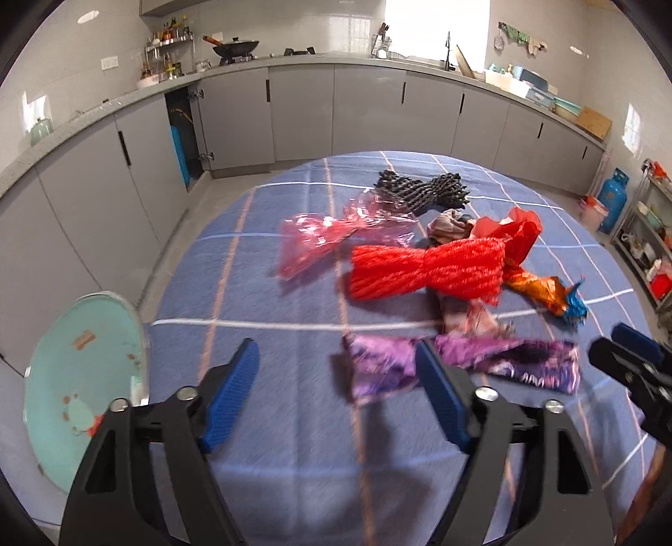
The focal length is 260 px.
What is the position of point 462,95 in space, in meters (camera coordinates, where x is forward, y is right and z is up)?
(1.245, 0.828, 1.185)

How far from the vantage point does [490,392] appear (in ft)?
0.232

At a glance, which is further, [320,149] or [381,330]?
[320,149]

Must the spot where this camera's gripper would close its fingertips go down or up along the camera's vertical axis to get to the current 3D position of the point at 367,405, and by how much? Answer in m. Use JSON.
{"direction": "down", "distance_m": 0.039}

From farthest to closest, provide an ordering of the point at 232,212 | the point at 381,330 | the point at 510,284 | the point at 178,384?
the point at 232,212 > the point at 510,284 > the point at 381,330 > the point at 178,384

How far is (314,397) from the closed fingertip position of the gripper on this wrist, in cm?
3.6

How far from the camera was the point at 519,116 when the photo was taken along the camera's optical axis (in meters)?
1.300

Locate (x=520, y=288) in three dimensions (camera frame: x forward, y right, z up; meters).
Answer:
(0.195, 0.170, -0.011)

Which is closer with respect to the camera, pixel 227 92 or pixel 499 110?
pixel 227 92

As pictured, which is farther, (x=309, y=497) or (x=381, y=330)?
(x=381, y=330)

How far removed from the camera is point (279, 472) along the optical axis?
0.101 meters

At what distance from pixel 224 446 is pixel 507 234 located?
0.231m

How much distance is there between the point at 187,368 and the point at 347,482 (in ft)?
0.375

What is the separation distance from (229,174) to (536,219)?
1805 millimetres

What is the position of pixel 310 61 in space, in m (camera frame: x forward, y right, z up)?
(1.091, -0.147, 1.215)

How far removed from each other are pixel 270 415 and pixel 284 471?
33mm

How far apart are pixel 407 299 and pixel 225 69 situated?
1.637 metres

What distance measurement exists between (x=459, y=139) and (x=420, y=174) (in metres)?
1.615

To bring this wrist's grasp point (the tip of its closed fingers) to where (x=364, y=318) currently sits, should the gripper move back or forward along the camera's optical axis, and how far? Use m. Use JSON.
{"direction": "forward", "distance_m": 0.047}

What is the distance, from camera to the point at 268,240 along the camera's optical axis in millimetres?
221

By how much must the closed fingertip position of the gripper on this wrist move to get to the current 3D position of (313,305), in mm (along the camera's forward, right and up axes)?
(51, -15, 14)

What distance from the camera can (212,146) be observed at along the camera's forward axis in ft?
4.614

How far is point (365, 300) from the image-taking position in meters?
0.189

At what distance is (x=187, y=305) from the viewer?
0.553ft

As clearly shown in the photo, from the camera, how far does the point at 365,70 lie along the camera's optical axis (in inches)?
45.32

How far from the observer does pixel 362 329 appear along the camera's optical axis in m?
0.171

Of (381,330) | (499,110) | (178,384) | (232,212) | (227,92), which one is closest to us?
(178,384)
